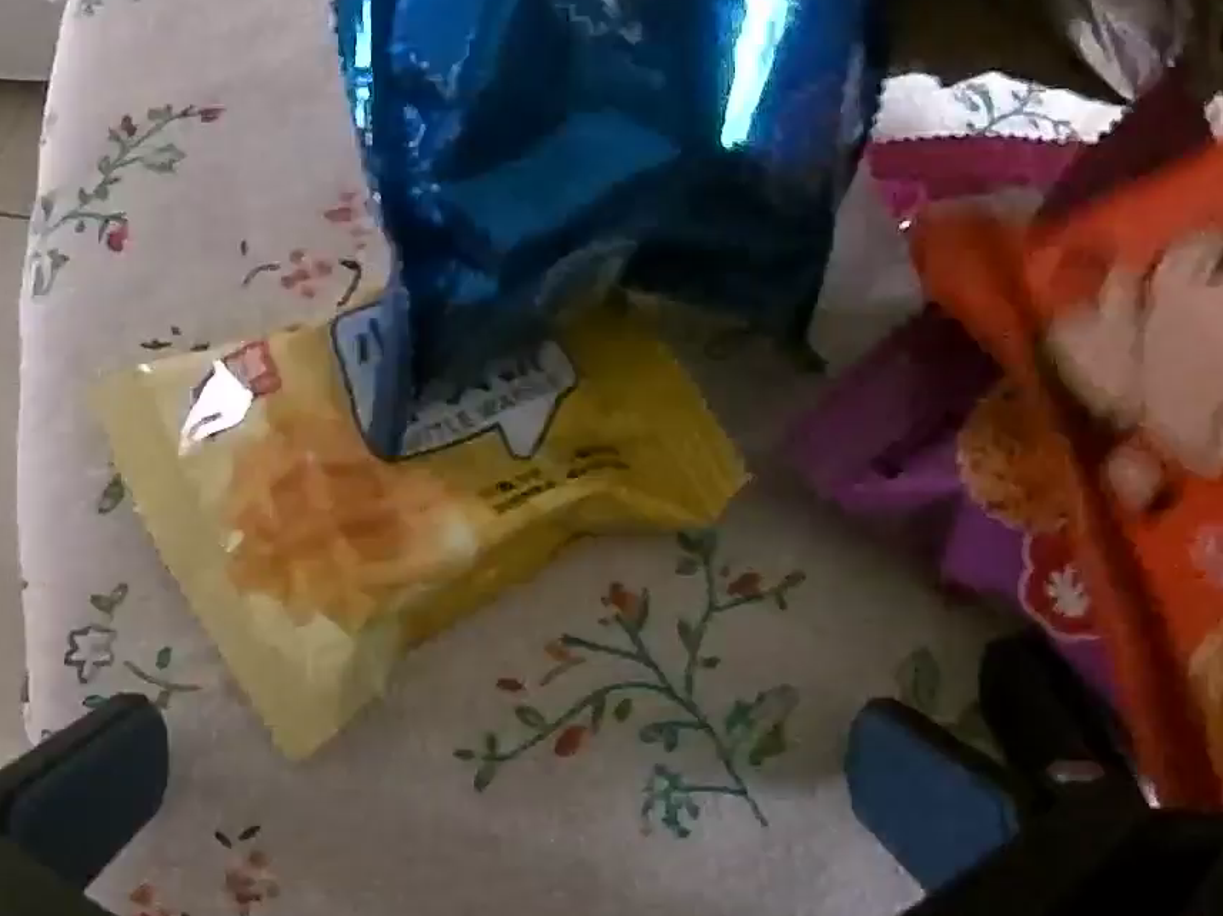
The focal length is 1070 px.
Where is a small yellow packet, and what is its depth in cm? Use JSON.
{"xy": [318, 555], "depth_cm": 14.8}
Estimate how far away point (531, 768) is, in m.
0.152
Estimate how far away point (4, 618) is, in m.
0.465
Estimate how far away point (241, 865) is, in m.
0.146
